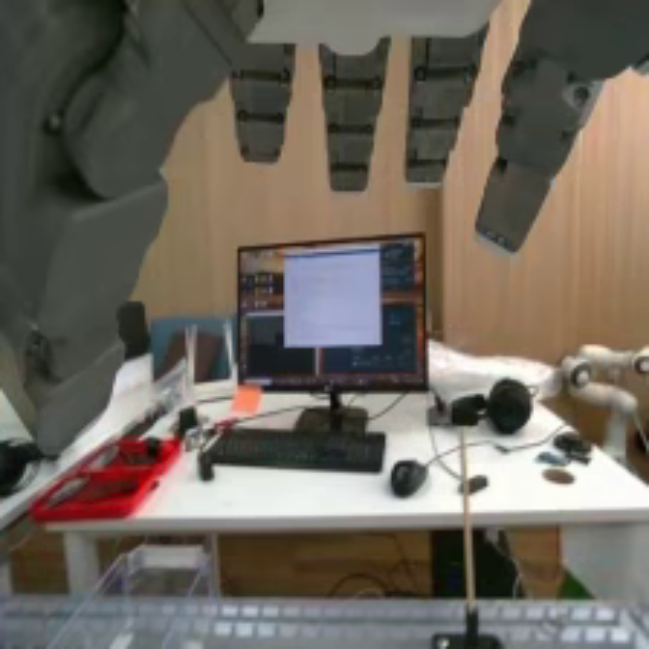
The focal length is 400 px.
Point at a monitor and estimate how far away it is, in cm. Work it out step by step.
Pixel: (328, 311)
Opposite edges: (238, 333), (423, 329)
Apparent span = √((423 - 238)² + (333 - 329)²) = 185 px
Physical span ≈ 52.2 cm
Depth = focal length × physical span / apparent span = 400 × 52.2 / 185 = 112.9 cm
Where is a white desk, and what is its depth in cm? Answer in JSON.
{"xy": [291, 499], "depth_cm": 79.3}
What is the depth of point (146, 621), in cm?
43.6
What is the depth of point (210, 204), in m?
2.739
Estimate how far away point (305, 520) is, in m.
0.743
